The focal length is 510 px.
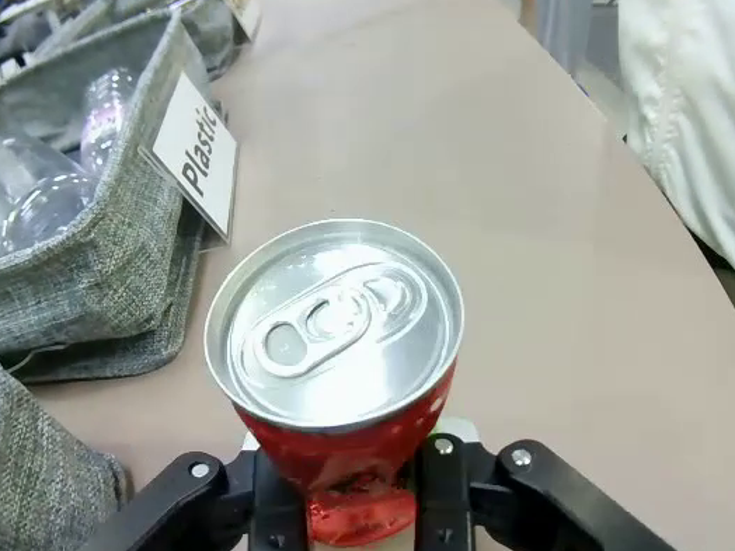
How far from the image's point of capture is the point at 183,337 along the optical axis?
261 millimetres

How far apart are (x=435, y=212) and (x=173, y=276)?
0.160 metres

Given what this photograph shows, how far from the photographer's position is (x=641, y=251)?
263mm

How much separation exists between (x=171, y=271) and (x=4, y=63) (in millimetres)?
2260

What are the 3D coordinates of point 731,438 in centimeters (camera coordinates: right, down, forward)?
(16.6, 7.5, 18.2)

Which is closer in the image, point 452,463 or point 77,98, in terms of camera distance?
point 452,463

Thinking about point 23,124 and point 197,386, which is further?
point 23,124

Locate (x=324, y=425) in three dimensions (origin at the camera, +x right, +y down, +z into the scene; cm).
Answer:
(-0.8, 3.0, 9.9)

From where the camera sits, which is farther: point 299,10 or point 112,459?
point 299,10

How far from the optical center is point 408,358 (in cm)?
10.7

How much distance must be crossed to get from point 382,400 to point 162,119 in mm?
243

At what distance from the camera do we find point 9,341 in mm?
210

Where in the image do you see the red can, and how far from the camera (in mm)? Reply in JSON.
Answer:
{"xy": [334, 339], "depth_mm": 111}

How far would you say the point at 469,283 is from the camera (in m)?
0.265

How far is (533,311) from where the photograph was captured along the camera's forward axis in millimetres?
247

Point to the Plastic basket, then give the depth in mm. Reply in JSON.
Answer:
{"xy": [65, 268], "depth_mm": 193}

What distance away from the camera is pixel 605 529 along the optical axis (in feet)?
0.284

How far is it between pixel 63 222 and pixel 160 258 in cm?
5.3

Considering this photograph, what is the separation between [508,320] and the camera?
246mm
